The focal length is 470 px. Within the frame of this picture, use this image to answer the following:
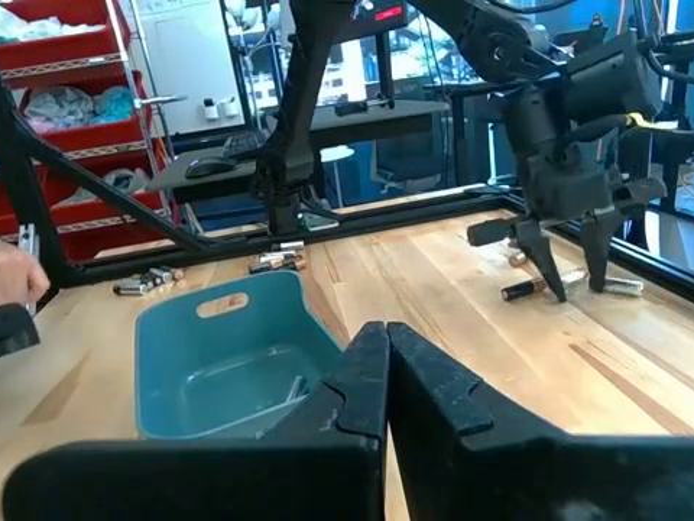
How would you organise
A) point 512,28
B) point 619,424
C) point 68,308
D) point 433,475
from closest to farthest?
point 433,475 < point 619,424 < point 512,28 < point 68,308

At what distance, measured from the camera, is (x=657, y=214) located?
10.250 feet

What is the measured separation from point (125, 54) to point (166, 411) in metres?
1.609

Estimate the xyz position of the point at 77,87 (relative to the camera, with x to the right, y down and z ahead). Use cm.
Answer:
(-96.1, -61.5, 165.4)

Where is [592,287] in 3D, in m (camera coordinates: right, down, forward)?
(0.247, 0.027, 0.473)

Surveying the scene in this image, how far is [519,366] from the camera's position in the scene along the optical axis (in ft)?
1.267

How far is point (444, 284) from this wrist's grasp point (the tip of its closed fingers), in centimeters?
45.7

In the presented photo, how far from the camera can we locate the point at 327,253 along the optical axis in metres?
0.708

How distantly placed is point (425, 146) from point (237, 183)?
231.1 cm

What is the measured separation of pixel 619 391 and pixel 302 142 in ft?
1.660

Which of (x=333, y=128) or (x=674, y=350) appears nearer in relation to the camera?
(x=674, y=350)

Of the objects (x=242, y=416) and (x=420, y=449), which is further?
(x=242, y=416)

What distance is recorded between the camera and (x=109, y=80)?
166.1 centimetres

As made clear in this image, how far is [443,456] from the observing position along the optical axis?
6.4 cm

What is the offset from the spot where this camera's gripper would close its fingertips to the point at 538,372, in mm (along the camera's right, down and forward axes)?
(143, 71, 266)

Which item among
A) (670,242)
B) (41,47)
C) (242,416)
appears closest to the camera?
(242,416)

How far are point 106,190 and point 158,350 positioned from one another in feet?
1.276

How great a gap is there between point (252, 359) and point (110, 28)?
1.586 m

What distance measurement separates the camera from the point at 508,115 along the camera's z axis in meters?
0.455

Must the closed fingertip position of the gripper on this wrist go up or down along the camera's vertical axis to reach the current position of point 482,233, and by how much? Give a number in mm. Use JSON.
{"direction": "up", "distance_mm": 45}

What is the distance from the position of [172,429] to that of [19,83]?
1.738m

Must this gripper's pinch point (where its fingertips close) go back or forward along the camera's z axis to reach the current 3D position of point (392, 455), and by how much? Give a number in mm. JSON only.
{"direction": "forward", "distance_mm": 205}

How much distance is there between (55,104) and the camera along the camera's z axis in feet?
5.387

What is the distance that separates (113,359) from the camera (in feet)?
1.604

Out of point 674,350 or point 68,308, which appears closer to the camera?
point 674,350

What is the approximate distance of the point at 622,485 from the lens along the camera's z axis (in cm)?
3.5

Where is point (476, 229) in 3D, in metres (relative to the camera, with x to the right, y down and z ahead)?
(0.127, -0.030, 0.463)
